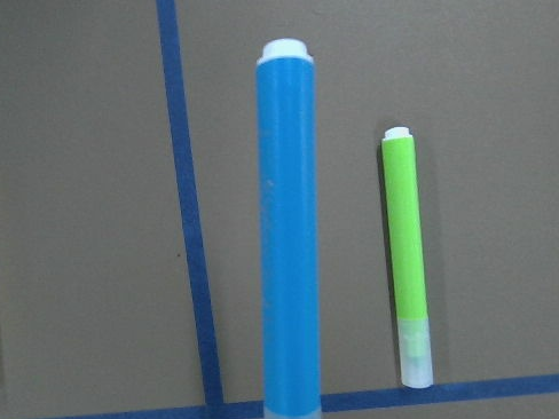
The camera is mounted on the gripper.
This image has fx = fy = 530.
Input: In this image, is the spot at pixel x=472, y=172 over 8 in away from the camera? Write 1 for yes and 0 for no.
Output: 1
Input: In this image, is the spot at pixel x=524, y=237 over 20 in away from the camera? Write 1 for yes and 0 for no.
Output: 0
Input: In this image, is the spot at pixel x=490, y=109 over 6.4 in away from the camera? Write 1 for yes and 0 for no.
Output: 1
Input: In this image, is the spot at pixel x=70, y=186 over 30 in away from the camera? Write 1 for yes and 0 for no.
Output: 0
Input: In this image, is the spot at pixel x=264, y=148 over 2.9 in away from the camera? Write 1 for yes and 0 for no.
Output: 1
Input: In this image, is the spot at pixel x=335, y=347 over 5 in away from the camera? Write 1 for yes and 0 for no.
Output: 1
